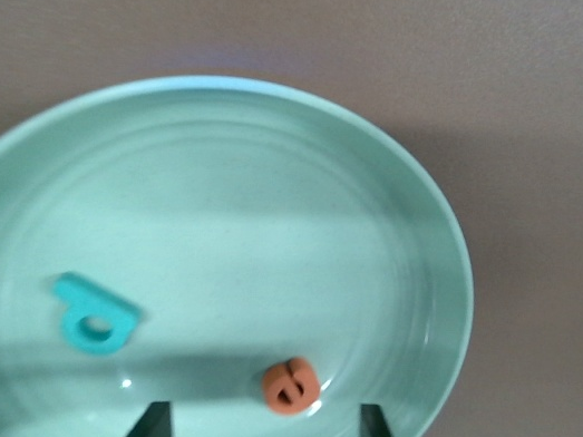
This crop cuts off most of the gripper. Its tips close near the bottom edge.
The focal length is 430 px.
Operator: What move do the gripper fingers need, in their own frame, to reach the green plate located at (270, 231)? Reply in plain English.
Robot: To get to the green plate: 0.1 centimeters right, 7.2 centimeters up and 0.8 centimeters forward.
